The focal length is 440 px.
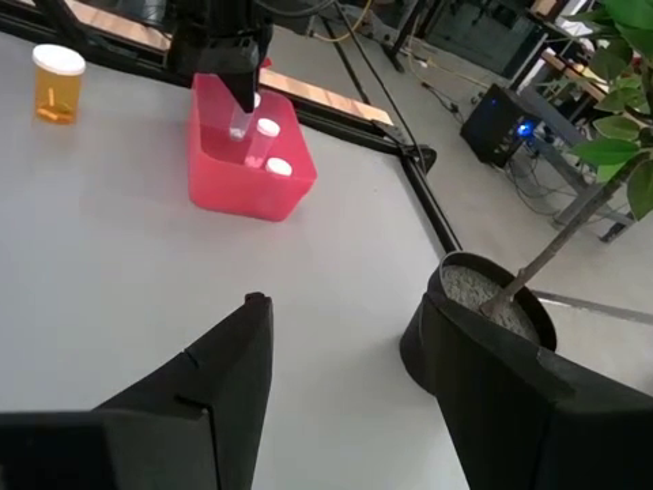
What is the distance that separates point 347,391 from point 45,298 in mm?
244

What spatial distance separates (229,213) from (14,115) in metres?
0.233

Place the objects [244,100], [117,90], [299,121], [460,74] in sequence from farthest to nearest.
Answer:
1. [460,74]
2. [299,121]
3. [117,90]
4. [244,100]

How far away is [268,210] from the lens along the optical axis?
0.476 metres

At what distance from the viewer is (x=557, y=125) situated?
3.166m

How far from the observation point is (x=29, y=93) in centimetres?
46.3

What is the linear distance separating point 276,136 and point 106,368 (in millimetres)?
338

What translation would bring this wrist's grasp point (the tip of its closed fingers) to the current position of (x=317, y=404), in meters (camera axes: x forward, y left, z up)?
(0.243, 0.015, -0.109)

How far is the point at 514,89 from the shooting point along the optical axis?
12.067 ft

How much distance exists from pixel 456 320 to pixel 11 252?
1.168 ft

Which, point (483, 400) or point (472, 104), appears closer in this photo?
point (483, 400)

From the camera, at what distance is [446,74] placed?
446.0cm

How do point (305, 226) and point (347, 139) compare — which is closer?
point (305, 226)

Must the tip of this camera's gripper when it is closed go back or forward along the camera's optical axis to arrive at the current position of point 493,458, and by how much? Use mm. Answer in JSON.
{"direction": "back", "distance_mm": 35}

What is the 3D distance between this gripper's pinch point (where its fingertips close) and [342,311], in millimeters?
333

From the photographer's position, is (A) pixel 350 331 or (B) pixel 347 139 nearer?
(A) pixel 350 331

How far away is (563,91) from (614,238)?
1160 mm

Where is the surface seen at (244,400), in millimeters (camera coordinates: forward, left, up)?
(78, 15, -27)

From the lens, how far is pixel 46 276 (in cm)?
32.6

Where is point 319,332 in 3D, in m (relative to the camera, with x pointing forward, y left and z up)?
(0.407, 0.007, -0.080)

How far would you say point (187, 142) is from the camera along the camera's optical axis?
20.66 inches

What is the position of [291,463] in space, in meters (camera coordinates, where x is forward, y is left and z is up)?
(0.310, 0.024, -0.153)

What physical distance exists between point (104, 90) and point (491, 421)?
1.910 ft

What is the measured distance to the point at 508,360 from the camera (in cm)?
7.2

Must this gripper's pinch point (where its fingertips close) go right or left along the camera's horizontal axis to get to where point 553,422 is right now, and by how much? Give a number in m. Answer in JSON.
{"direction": "right", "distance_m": 0.022}

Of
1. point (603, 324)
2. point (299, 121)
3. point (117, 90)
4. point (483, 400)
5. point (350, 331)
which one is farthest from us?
point (603, 324)

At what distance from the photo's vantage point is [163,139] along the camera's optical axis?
50.9 cm
